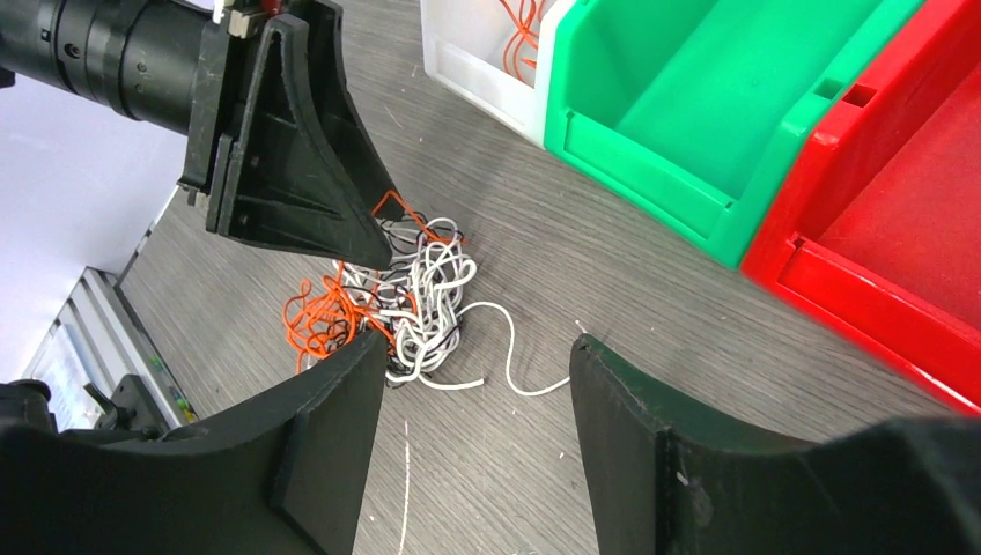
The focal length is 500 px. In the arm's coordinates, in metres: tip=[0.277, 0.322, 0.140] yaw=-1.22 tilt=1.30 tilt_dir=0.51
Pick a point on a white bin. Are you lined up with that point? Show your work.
White bin: at (467, 26)
Where the gripper would land if lowered vertically: (601, 401)
Error right in the image ≈ -0.052 m
Error up in the image ≈ 0.241 m
Image right, in the arm's axes = (cos(yaw), sin(yaw)) = (cos(-1.22), sin(-1.22)) = (0.344, -0.939)
Image up, in the arm's axes = (-sin(yaw), cos(yaw)) = (0.939, 0.344)
Move = error right × image right + error up × image up = -0.052 × (0.344, -0.939) + 0.241 × (0.939, 0.344) = (0.208, 0.132) m
New position = tip + move = (0.277, 0.322) + (0.208, 0.132) = (0.485, 0.454) m
Distance to move = √(0.208² + 0.132²) = 0.246 m
Lined up (within 0.02 m)? 0.246 ≥ 0.02, so no
